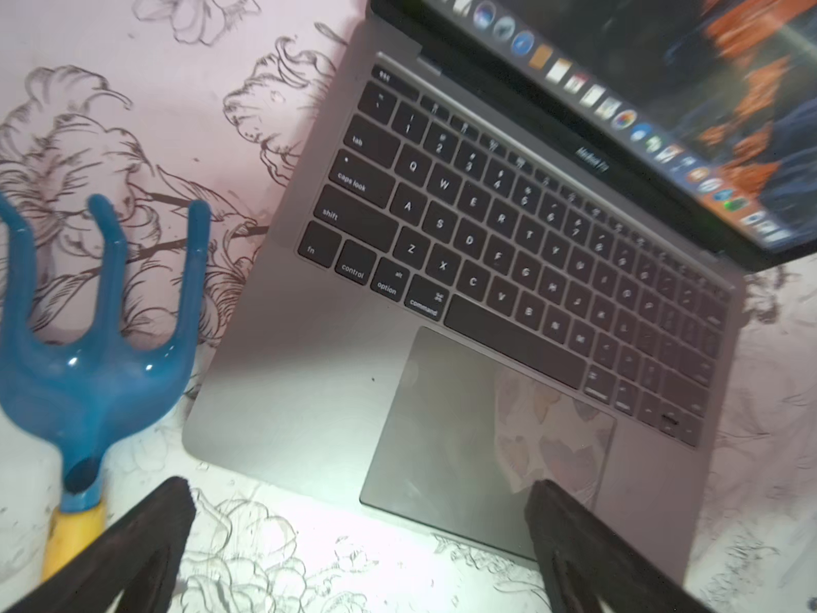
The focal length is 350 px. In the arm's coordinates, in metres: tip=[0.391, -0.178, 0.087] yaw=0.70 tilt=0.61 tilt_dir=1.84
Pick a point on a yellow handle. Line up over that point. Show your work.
Yellow handle: at (74, 529)
Spot straight below the gripper: (321, 430)
Offset right in the image ≈ -0.093 m
Offset up in the image ≈ -0.027 m
Image right, in the arm's axes = (cos(yaw), sin(yaw)) = (cos(0.70), sin(0.70)) = (0.765, 0.644)
Image up, in the arm's axes = (-sin(yaw), cos(yaw)) = (-0.644, 0.765)
Move = offset right × image right + offset up × image up = -0.093 × (0.765, 0.644) + (-0.027) × (-0.644, 0.765) = (-0.054, -0.081) m
Goal = tip + move = (0.391, -0.178) + (-0.054, -0.081) = (0.337, -0.259) m
Length of the move = √((-0.054)² + (-0.081)²) = 0.097 m
Lined up before the move (within 0.02 m)? 0.097 ≥ 0.02, so no
